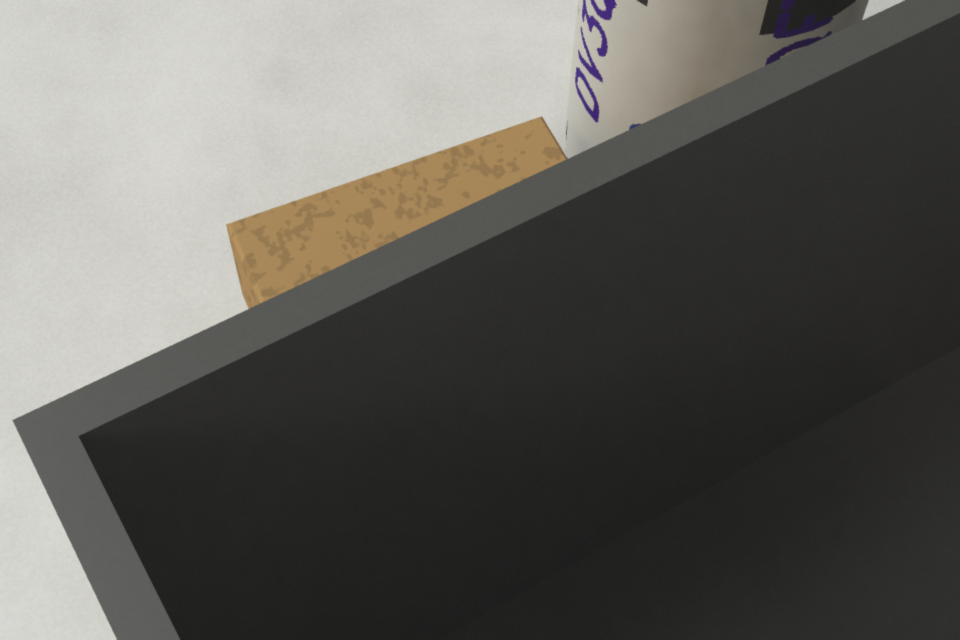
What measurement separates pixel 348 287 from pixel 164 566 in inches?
1.84

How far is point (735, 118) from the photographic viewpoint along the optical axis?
0.164 meters

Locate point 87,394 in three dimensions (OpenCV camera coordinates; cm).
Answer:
(-3.9, 0.7, 14.5)

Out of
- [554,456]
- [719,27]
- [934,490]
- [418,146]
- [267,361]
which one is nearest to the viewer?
[267,361]

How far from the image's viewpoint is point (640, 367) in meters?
0.206

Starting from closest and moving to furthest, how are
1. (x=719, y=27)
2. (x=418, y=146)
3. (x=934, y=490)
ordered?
(x=719, y=27) → (x=934, y=490) → (x=418, y=146)

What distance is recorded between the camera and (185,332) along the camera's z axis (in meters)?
0.288

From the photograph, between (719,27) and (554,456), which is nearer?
(554,456)

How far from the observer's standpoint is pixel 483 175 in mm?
277

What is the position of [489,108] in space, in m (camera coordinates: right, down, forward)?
(0.002, -0.047, 0.320)

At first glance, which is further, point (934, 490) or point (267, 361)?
point (934, 490)

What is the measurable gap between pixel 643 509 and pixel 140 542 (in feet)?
0.376

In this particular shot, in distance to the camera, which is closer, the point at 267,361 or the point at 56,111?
the point at 267,361

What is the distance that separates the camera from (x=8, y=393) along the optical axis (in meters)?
0.281

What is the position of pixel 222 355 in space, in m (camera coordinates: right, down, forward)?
(-0.026, 0.004, 0.147)

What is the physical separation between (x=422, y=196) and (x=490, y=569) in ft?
0.247

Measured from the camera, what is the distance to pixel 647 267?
0.596 ft

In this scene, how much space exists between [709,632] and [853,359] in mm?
55

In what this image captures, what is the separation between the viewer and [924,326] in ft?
0.863

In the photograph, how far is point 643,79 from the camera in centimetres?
26.1

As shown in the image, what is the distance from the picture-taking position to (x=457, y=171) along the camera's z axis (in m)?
0.278

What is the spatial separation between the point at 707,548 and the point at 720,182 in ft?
0.349

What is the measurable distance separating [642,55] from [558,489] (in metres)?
0.081
